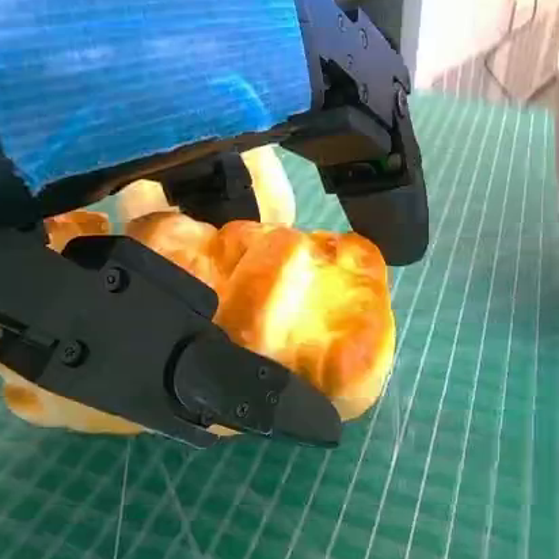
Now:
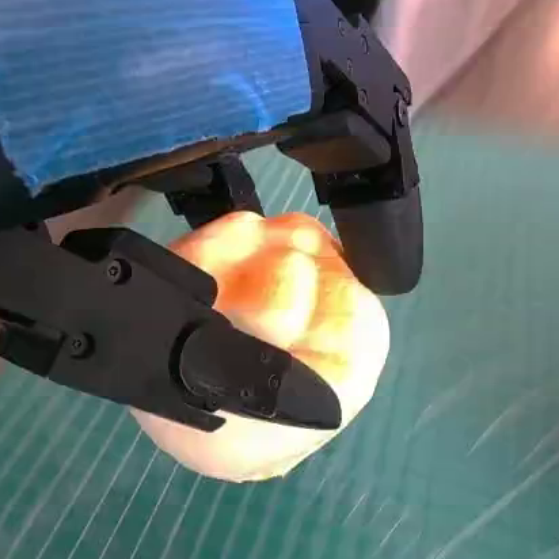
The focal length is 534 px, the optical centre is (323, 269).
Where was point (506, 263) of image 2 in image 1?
[467, 156]
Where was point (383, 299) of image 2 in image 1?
hidden
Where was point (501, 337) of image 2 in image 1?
[453, 192]
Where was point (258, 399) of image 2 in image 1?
on the gripper
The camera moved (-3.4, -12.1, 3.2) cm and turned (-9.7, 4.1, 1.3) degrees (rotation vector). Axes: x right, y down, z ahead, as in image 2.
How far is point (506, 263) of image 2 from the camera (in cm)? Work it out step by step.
Same point in image 1: (467, 156)
Lens distortion: small
Without the rotation = (467, 156) rotated by (9.7, -4.1, -1.3) degrees = (429, 57)
Shift in y = 57 - 263 = -206 px
Pixels from centre = 57 - 269 = -212 px
Depth = (focal length * move down - pixels from centre * move ahead) / shift = (534 * (-12.1) - (-212) * 3.2) / (-206) = (-6461.4 - (-678.4)) / (-206) = -5783 / (-206) = 28.1 cm
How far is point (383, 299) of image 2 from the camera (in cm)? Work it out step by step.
Same point in image 1: hidden, so can't triangulate
Depth by eye ≈ 25.7 cm
